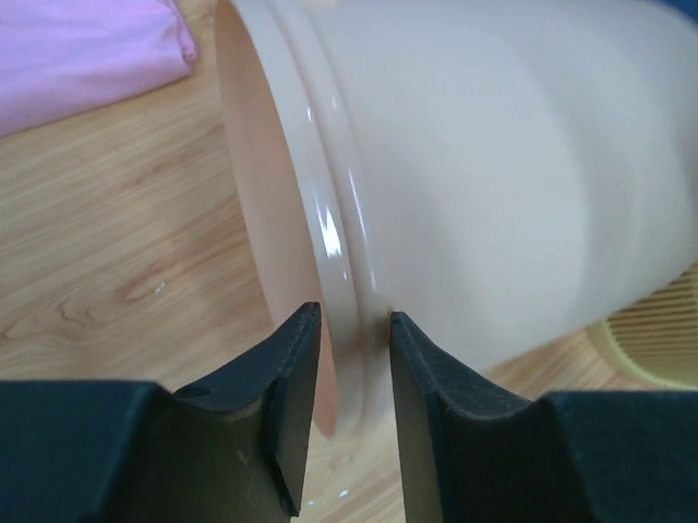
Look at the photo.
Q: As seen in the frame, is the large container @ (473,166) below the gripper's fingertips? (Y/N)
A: N
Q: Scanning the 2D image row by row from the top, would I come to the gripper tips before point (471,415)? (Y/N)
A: Y
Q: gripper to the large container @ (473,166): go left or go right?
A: Right
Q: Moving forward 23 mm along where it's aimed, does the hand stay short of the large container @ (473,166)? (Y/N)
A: Y
